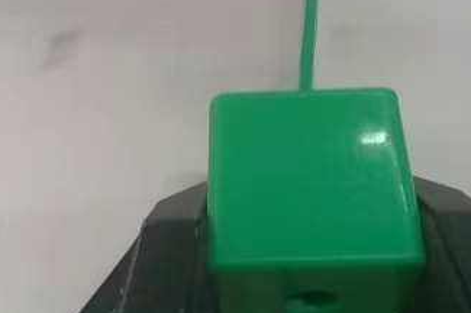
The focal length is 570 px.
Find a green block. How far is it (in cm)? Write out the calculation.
Position in the image: (312, 197)
Edges: (209, 216), (416, 209)
Size in the image = √((416 − 209)² + (216 − 209)²) = 207 px
Actual size ≈ 2.8 cm
Depth = focal length × actual size / size in the image = 570 × 2.8 / 207 = 7.7 cm
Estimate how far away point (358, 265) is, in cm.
7.2
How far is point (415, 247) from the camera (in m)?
0.073
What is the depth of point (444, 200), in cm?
7.9
